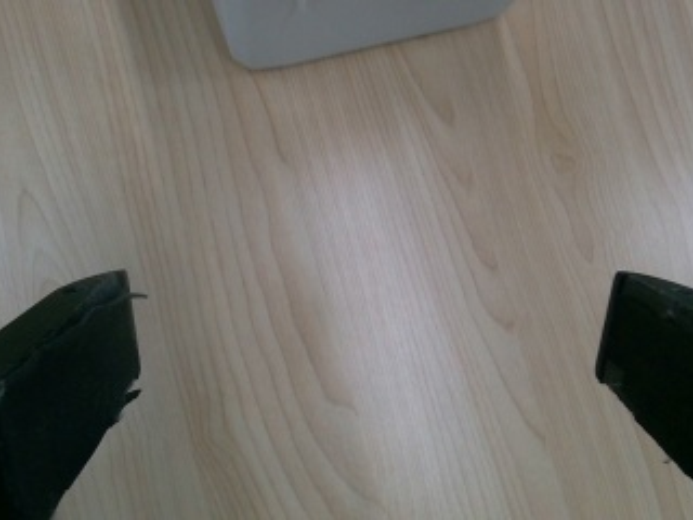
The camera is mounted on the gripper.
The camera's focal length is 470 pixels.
**Question:** Measure how far the surface at (144, 380) and the surface at (486, 267) are from each other.
[A] 7.4 in
[B] 11.3 in
**Answer:** A

**Question:** Measure how far the surface at (187, 74) and the surface at (178, 460) are from each other.
[A] 28.5 in
[B] 4.0 in
[C] 7.7 in
[D] 14.8 in
**Answer:** C

**Question:** Measure how far the surface at (613, 59) and the surface at (323, 423) are from each other.
[A] 25.9 in
[B] 16.4 in
[C] 40.8 in
[D] 10.4 in
**Answer:** D

